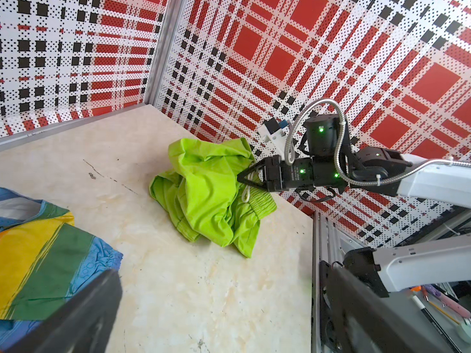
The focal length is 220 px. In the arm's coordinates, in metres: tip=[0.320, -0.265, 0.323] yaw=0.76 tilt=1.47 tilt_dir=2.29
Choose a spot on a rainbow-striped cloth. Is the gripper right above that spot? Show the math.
Rainbow-striped cloth: at (3, 258)
Spot straight below the gripper: below the picture
Error right in the picture: about -0.201 m
Error up in the picture: about 0.119 m
Picture right, in the arm's axes = (cos(yaw), sin(yaw)) = (cos(0.76), sin(0.76)) = (0.725, 0.689)
Picture up, in the arm's axes = (-sin(yaw), cos(yaw)) = (-0.689, 0.725)
Move = error right * picture right + error up * picture up = -0.201 * (0.725, 0.689) + 0.119 * (-0.689, 0.725) = (-0.228, -0.052) m
Goal = tip + move = (0.320, -0.265) + (-0.228, -0.052) = (0.092, -0.317) m
Distance to move = sqrt((-0.228)^2 + (-0.052)^2) = 0.234 m
Lined up (within 0.02 m)? 0.234 >= 0.02, so no
